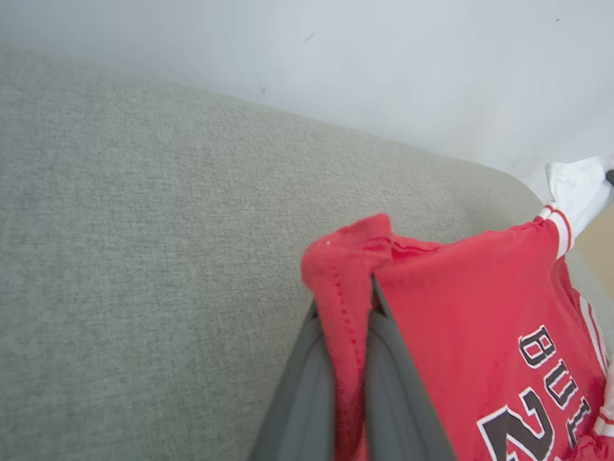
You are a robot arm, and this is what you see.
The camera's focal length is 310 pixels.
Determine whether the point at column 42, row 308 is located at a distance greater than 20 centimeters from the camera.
No.

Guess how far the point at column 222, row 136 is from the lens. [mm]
221 millimeters.

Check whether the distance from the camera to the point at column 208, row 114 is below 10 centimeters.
No.

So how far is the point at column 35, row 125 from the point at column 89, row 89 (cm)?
4.8 centimeters.

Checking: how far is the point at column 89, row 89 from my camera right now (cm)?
19.7 centimeters.

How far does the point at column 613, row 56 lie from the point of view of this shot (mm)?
550 millimeters.

